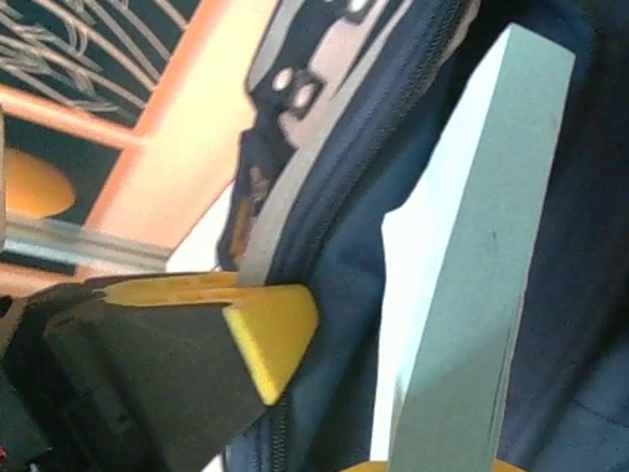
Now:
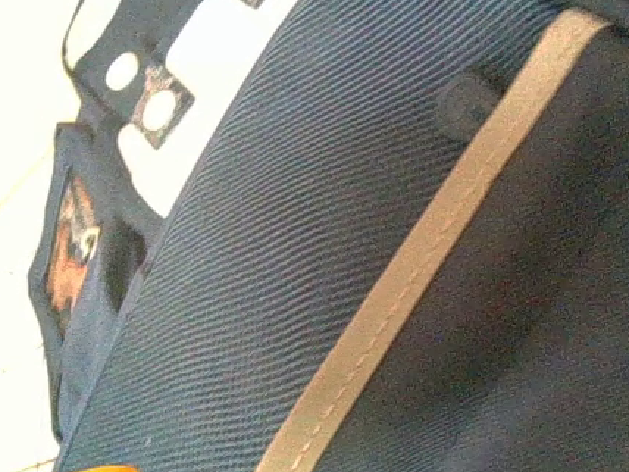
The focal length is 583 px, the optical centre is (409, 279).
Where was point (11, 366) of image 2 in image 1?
hidden
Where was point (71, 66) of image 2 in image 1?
[251, 89]
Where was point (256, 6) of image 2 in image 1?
[360, 21]
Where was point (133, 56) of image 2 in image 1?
[289, 69]
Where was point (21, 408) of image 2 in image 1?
hidden
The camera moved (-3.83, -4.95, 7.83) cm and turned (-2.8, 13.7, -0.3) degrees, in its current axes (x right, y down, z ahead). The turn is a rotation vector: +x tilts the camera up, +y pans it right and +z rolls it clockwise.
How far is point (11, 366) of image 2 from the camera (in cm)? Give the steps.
Same point in image 1: hidden, so can't triangulate
Depth ≈ 54.4 cm
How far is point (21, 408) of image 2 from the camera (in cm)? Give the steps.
Same point in image 1: hidden, so can't triangulate
Depth ≈ 51.0 cm
